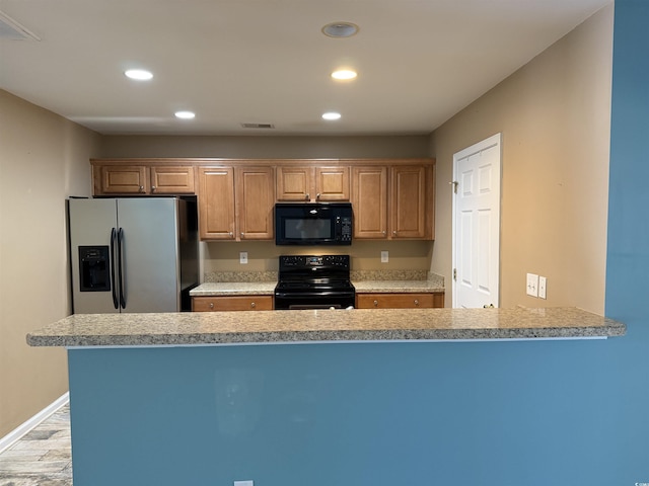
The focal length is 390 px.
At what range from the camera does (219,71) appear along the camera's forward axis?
2.31 meters

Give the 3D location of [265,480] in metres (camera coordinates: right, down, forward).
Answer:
(-0.24, 0.98, 1.59)

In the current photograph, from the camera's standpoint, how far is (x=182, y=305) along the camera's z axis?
3.52 metres

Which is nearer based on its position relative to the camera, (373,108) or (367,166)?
(373,108)

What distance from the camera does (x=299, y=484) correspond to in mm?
1598

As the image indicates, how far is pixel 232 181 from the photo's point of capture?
381 cm

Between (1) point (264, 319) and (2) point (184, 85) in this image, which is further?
(2) point (184, 85)

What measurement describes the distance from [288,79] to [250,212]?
165 centimetres

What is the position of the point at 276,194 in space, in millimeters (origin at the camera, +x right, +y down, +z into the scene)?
(-477, -477, 3842)

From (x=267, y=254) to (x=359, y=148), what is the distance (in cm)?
150

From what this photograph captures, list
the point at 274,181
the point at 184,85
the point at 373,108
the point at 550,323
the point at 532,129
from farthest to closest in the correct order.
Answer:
1. the point at 274,181
2. the point at 373,108
3. the point at 184,85
4. the point at 532,129
5. the point at 550,323

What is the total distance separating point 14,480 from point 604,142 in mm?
3600

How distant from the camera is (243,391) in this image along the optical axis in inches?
61.5

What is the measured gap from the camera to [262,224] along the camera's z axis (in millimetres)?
3867

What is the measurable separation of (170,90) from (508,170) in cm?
226

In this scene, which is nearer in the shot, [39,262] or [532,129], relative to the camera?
[532,129]

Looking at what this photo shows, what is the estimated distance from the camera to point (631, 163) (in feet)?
5.25

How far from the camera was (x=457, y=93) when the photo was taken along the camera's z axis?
2.72 m

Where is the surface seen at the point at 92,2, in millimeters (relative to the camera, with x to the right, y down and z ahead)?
(-947, -984, 1587)

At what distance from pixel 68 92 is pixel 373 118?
232cm

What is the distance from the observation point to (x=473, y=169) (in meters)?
2.95

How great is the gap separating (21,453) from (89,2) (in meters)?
2.77

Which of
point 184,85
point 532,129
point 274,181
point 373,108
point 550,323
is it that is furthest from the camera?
point 274,181
